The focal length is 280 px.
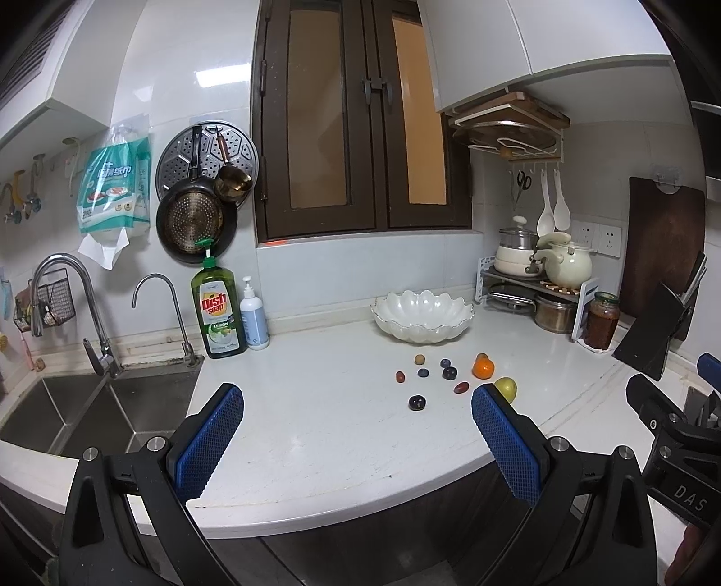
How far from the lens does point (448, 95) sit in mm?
638

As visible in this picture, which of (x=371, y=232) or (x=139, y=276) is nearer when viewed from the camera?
(x=139, y=276)

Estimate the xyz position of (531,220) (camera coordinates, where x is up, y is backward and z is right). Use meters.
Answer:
(0.283, -0.758, 0.578)

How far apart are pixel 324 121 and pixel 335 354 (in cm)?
68.5

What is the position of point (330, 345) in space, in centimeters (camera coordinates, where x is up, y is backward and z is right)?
(-10.1, -70.1, -7.0)

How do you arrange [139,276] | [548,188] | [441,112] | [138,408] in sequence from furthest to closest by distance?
1. [441,112]
2. [548,188]
3. [139,276]
4. [138,408]

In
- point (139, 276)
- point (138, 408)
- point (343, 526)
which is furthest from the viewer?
point (139, 276)

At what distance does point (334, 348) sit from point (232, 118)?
67.8 cm

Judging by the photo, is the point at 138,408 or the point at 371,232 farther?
the point at 371,232

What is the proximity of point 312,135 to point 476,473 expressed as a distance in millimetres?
930

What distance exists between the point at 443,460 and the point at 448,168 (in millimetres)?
921

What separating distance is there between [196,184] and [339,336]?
55.6 centimetres

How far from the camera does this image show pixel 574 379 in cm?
45.2

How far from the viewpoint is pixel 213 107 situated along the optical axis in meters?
0.532

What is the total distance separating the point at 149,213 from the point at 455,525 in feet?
3.547

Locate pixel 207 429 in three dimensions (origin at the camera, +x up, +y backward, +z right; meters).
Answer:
(-0.042, -0.078, -0.051)

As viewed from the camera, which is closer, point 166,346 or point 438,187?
point 166,346

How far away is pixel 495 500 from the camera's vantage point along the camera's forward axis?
407mm

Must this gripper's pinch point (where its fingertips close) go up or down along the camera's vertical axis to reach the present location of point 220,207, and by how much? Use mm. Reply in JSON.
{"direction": "up", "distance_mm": 278}

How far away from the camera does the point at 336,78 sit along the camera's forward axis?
67.0 centimetres

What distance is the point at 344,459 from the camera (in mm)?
352

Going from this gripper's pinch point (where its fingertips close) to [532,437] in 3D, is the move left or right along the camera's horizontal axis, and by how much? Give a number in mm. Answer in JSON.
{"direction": "right", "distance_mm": 57}

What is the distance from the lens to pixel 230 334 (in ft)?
2.081

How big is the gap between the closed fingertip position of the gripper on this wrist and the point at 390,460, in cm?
28.6

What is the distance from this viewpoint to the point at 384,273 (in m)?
0.843

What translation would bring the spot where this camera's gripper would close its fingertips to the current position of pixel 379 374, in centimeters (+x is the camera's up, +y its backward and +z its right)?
(-10.8, -43.2, 4.5)

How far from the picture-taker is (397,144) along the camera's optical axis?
790 millimetres
